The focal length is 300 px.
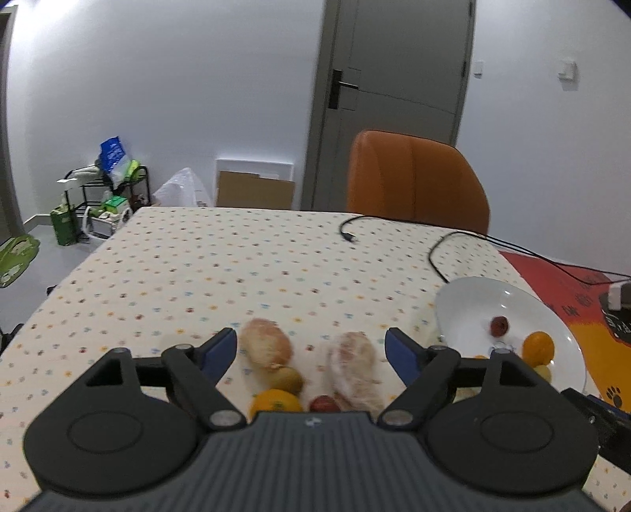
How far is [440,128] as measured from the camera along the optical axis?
58.10 inches

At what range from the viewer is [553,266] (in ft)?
1.575

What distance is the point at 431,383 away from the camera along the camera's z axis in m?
0.075

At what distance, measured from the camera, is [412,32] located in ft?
3.865

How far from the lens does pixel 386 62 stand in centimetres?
128.7

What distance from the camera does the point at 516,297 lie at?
0.311 meters

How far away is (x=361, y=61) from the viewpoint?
1.288 metres

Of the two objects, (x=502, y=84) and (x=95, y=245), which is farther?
(x=95, y=245)

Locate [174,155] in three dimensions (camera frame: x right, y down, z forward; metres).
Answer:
(-0.823, -0.645, 1.525)

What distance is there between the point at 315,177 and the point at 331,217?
1197 millimetres

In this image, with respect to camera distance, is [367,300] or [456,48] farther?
[456,48]

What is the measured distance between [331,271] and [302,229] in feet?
0.396

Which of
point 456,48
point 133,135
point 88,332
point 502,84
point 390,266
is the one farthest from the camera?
point 133,135

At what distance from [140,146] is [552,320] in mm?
1980

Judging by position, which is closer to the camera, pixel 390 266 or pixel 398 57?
pixel 390 266

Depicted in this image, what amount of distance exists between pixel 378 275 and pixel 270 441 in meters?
0.338

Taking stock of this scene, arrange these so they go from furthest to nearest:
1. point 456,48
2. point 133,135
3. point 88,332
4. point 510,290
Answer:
point 133,135, point 456,48, point 510,290, point 88,332

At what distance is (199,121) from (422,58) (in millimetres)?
1308

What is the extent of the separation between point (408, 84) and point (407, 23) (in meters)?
0.392

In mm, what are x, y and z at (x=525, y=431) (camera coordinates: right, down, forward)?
(48, 38, 45)

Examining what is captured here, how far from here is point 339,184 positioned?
65.38 inches

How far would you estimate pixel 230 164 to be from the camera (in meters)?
1.560

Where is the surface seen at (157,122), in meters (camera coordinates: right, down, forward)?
(-0.911, -0.835, 1.412)
